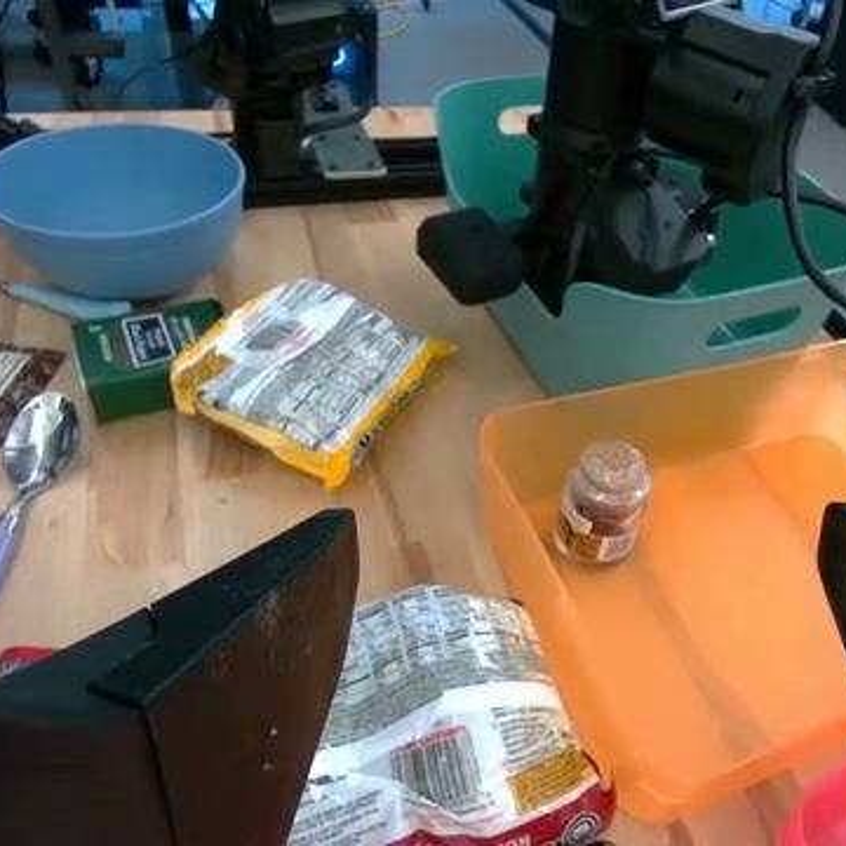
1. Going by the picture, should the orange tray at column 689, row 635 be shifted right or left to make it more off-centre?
Right
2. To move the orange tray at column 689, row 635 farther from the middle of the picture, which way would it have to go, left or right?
Right
